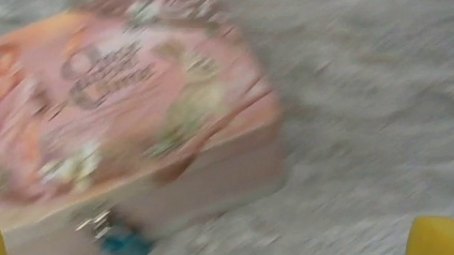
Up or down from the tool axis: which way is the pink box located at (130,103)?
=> Down.
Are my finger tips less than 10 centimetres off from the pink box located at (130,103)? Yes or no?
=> No.
